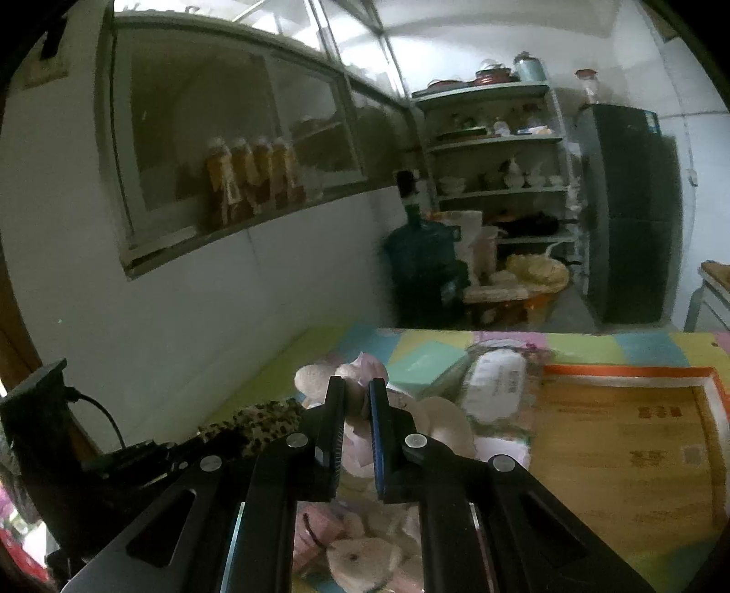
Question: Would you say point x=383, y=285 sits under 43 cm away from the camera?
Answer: Nope

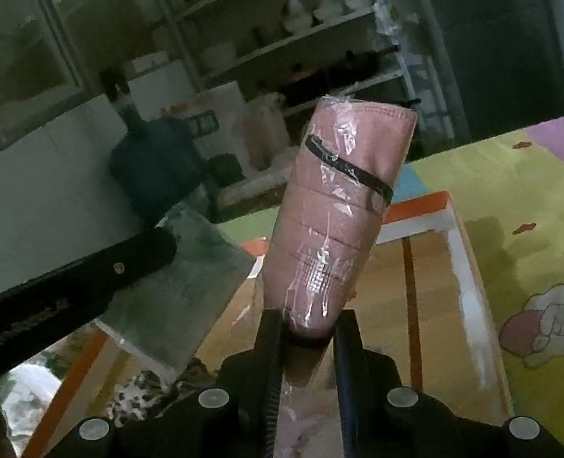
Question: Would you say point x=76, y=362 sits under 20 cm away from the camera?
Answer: Nope

